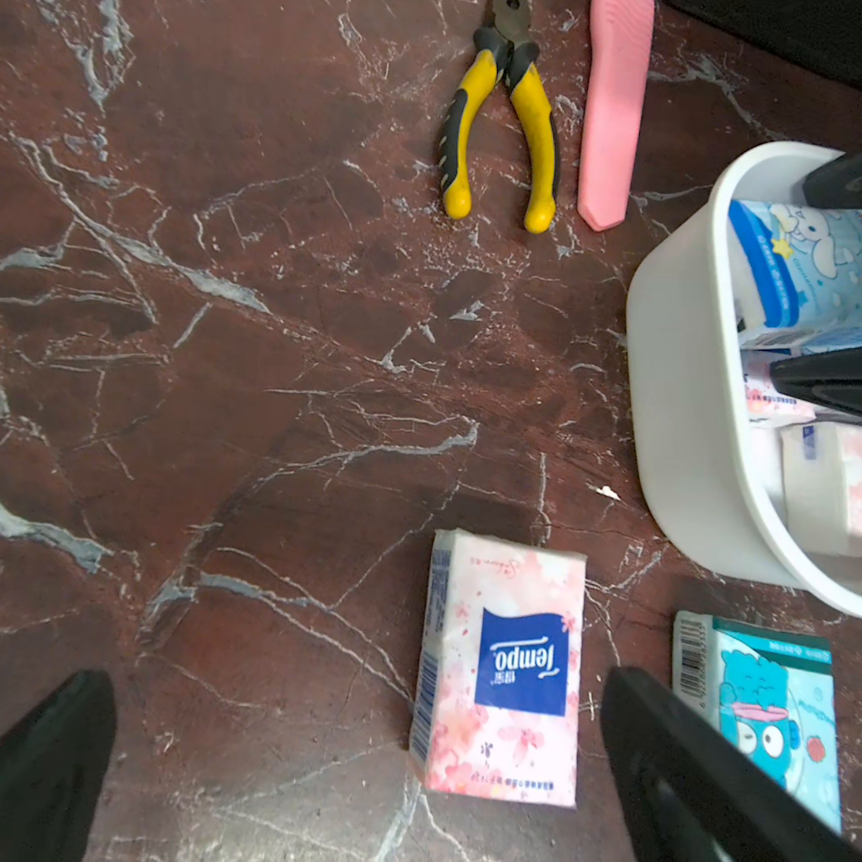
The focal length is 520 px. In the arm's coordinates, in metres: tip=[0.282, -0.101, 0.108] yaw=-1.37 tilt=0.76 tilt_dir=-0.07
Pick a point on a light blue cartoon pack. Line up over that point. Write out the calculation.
Light blue cartoon pack: at (813, 268)
Where the gripper would land: (289, 619)
Offset right in the image ≈ 0.189 m
Offset up in the image ≈ 0.121 m
Image right, in the arm's axes = (cos(yaw), sin(yaw)) = (cos(-1.37), sin(-1.37)) = (0.199, -0.980)
Image up, in the arm's axes = (-sin(yaw), cos(yaw)) = (0.980, 0.199)
Move = offset right * image right + offset up * image up = 0.189 * (0.199, -0.980) + 0.121 * (0.980, 0.199) = (0.156, -0.161) m
Target = tip + move = (0.282, -0.101) + (0.156, -0.161) = (0.438, -0.262) m
Distance to move = sqrt(0.156^2 + (-0.161)^2) = 0.224 m
Lined up already (within 0.02 m)? 0.224 >= 0.02, so no
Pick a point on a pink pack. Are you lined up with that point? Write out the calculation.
Pink pack: at (494, 735)
Where the gripper would land: (289, 619)
Offset right in the image ≈ 0.062 m
Offset up in the image ≈ -0.030 m
Image right, in the arm's axes = (cos(yaw), sin(yaw)) = (cos(-1.37), sin(-1.37)) = (0.199, -0.980)
Image up, in the arm's axes = (-sin(yaw), cos(yaw)) = (0.980, 0.199)
Move = offset right * image right + offset up * image up = 0.062 * (0.199, -0.980) + (-0.030) * (0.980, 0.199) = (-0.017, -0.067) m
Target = tip + move = (0.282, -0.101) + (-0.017, -0.067) = (0.265, -0.168) m
Distance to move = sqrt((-0.017)^2 + (-0.067)^2) = 0.069 m
Lined up (within 0.02 m)? 0.069 >= 0.02, so no
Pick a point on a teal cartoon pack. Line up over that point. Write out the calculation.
Teal cartoon pack: at (752, 677)
Where the gripper would land: (289, 619)
Offset right in the image ≈ 0.166 m
Offset up in the image ≈ -0.020 m
Image right, in the arm's axes = (cos(yaw), sin(yaw)) = (cos(-1.37), sin(-1.37)) = (0.199, -0.980)
Image up, in the arm's axes = (-sin(yaw), cos(yaw)) = (0.980, 0.199)
Move = offset right * image right + offset up * image up = 0.166 * (0.199, -0.980) + (-0.020) * (0.980, 0.199) = (0.013, -0.167) m
Target = tip + move = (0.282, -0.101) + (0.013, -0.167) = (0.295, -0.268) m
Distance to move = sqrt(0.013^2 + (-0.167)^2) = 0.168 m
Lined up already (within 0.02 m)? 0.168 >= 0.02, so no
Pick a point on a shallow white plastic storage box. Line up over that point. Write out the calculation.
Shallow white plastic storage box: at (684, 313)
Where the gripper would land: (289, 619)
Offset right in the image ≈ 0.141 m
Offset up in the image ≈ 0.104 m
Image right, in the arm's axes = (cos(yaw), sin(yaw)) = (cos(-1.37), sin(-1.37)) = (0.199, -0.980)
Image up, in the arm's axes = (-sin(yaw), cos(yaw)) = (0.980, 0.199)
Move = offset right * image right + offset up * image up = 0.141 * (0.199, -0.980) + 0.104 * (0.980, 0.199) = (0.130, -0.117) m
Target = tip + move = (0.282, -0.101) + (0.130, -0.117) = (0.412, -0.218) m
Distance to move = sqrt(0.130^2 + (-0.117)^2) = 0.175 m
Lined up already (within 0.02 m)? 0.175 >= 0.02, so no
